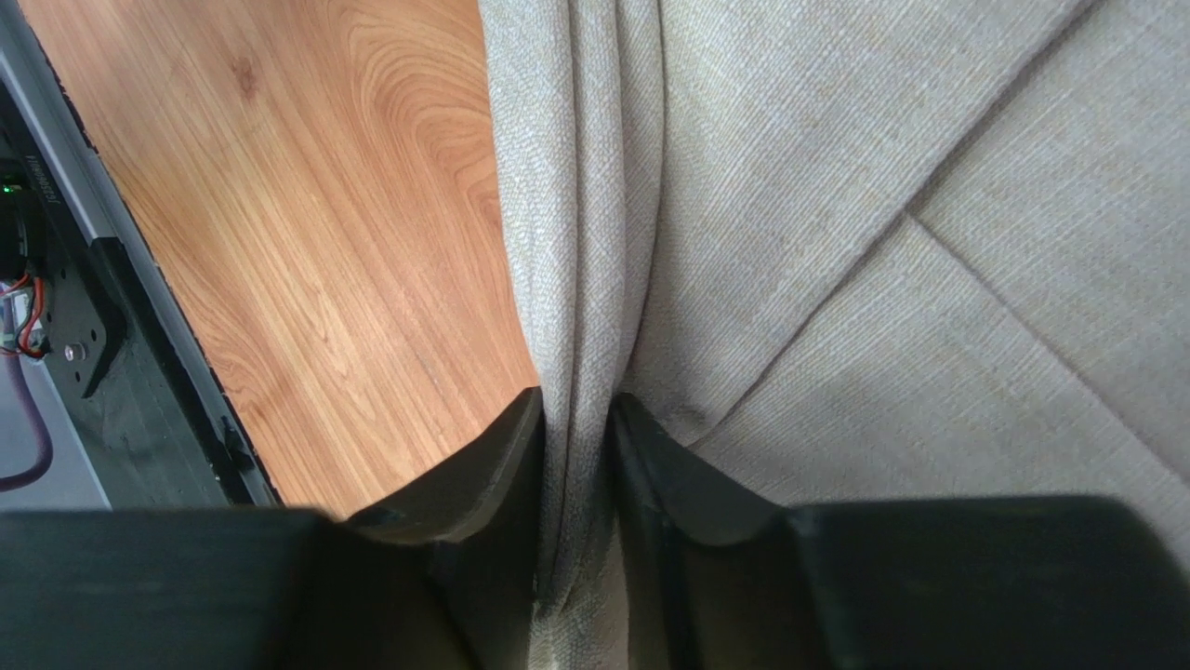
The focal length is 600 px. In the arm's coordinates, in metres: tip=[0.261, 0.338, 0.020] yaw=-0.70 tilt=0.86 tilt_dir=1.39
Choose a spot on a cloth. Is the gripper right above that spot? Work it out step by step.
Cloth: pixel (844, 196)
Where the gripper would land: (597, 395)
Offset right in the picture ≈ 0.057 m
Offset up in the picture ≈ 0.048 m
Picture right, in the arm's axes = (cos(yaw), sin(yaw)) = (cos(-0.70), sin(-0.70)) = (0.765, -0.644)
Picture up, in the arm's axes = (-sin(yaw), cos(yaw)) = (0.644, 0.765)
Move = offset right · picture right + offset up · picture up = 0.057 · (0.765, -0.644) + 0.048 · (0.644, 0.765) = (0.075, 0.000) m
New position = tip + move = (0.261, 0.338) + (0.075, 0.000) = (0.336, 0.338) m
Length of the move = √(0.075² + 0.000²) = 0.075 m
Lined up (within 0.02 m)? 0.075 ≥ 0.02, so no
